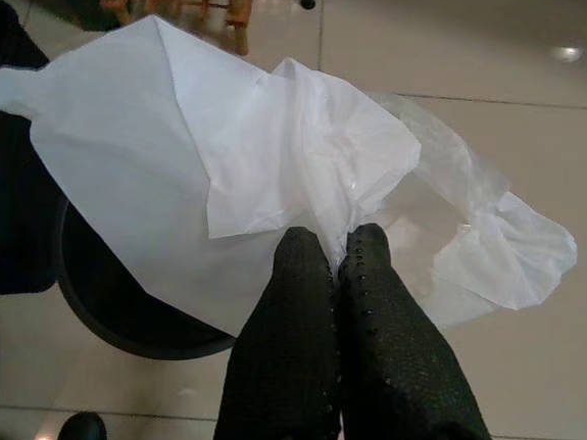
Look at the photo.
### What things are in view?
White sheet or bag, black round container, dark gripper fingers, wooden legs, tiled floor

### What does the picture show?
Two dark, textured gripper fingers hold a crumpled white sheet or bag above a tiled floor, partly over a round black container.

### How far back from the lens is the spot near column 268, row 156?
11.1 cm.

### i need the depth for the surface at column 223, row 36
Around 70.5 cm.

### Give me the depth of the surface at column 65, row 406.
Roughly 56.7 cm.

### How far is the spot near column 268, row 156 from the surface at column 223, row 36?
The distance is about 67.5 cm.

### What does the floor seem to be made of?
Glossy beige tiles

